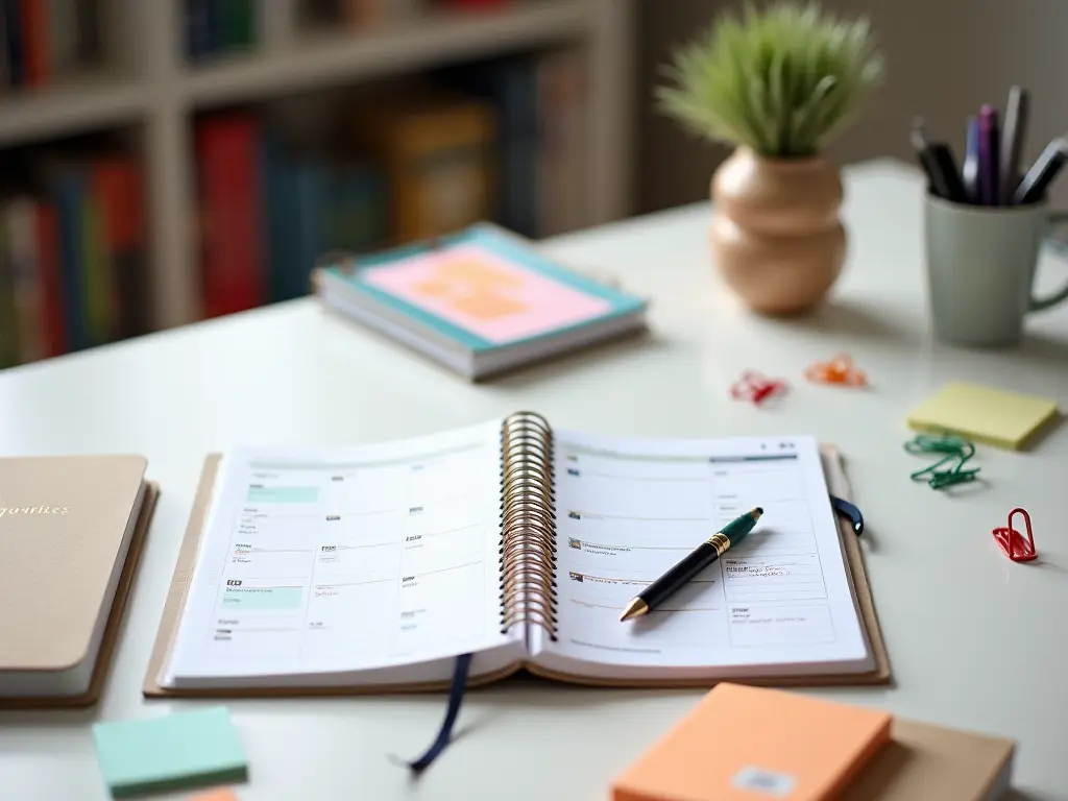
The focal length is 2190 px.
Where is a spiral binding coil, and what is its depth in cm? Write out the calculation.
Pixel: (527, 525)
Opposite edges: (525, 411), (531, 623)
Size in the image = sqrt((531 - 525)^2 + (623 - 411)^2) = 212 px
Real size ≈ 10.3 cm
Distance from the camera = focal length * real size / size in the image = 2190 * 10.3 / 212 = 106.4 cm
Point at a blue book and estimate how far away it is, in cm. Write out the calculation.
Pixel: (480, 299)
Opposite edges: (316, 283), (642, 318)
Size in the image = sqrt((642 - 316)^2 + (318 - 283)^2) = 328 px
Real size ≈ 20.4 cm
Distance from the camera = focal length * real size / size in the image = 2190 * 20.4 / 328 = 136.2 cm
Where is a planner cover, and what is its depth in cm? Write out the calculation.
Pixel: (228, 693)
Opposite edges: (160, 628), (875, 617)
Size in the image = sqrt((875 - 160)^2 + (628 - 617)^2) = 715 px
Real size ≈ 34.2 cm
Distance from the camera = focal length * real size / size in the image = 2190 * 34.2 / 715 = 104.8 cm
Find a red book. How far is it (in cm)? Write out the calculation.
Pixel: (229, 214)
Opposite edges: (227, 116), (232, 312)
Size in the image = sqrt((232 - 227)^2 + (312 - 116)^2) = 196 px
Real size ≈ 19.5 cm
Distance from the camera = focal length * real size / size in the image = 2190 * 19.5 / 196 = 217.9 cm
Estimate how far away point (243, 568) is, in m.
1.052
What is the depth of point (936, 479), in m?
1.152
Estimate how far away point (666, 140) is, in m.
2.564
